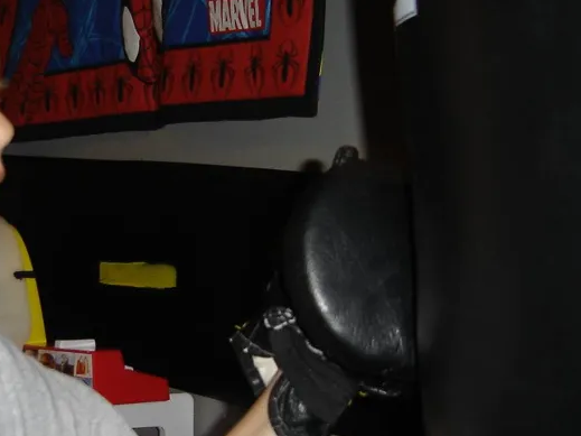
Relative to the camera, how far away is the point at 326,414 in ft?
4.19

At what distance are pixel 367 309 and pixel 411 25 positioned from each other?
266mm

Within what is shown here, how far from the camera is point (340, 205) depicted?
1.25 metres

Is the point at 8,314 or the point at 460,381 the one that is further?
the point at 8,314

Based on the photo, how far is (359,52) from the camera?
211 cm

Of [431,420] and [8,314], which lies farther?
[8,314]

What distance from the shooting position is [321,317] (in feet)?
3.98

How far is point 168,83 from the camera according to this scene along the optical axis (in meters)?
2.42

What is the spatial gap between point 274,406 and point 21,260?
52.4 inches

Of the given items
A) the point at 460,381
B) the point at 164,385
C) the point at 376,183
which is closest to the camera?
the point at 460,381

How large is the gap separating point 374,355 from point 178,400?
120cm

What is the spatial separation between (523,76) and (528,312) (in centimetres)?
16

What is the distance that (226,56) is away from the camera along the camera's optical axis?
2269 mm

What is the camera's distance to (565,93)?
0.94m

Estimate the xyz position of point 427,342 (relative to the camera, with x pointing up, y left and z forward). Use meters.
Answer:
(-0.10, -0.11, 1.09)

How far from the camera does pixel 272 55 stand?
2175 mm

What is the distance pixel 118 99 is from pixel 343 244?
1.41 m

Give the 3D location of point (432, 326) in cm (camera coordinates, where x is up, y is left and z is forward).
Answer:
(-8, -11, 108)

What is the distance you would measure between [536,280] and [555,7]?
18 centimetres

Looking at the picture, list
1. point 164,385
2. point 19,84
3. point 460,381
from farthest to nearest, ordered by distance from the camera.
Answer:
1. point 19,84
2. point 164,385
3. point 460,381

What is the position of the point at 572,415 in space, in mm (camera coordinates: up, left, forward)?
(-133, -189, 939)

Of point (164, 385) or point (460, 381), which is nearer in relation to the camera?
point (460, 381)

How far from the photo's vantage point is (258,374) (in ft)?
4.46
